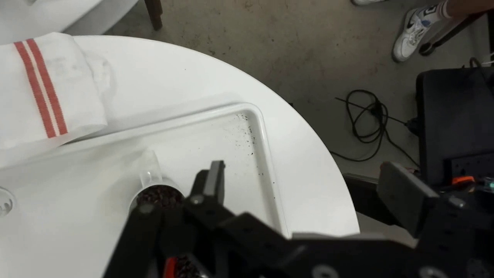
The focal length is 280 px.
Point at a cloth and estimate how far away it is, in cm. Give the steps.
Position in the image: (52, 110)
Edge pixels: (54, 33), (54, 147)
Span in pixels = 147 - 33 = 114 px
Real span: about 16.5 cm
Depth = focal length * real span / span in pixels = 280 * 16.5 / 114 = 40.5 cm
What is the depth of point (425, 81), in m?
0.51
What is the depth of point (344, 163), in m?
1.51
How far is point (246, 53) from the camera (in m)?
1.35
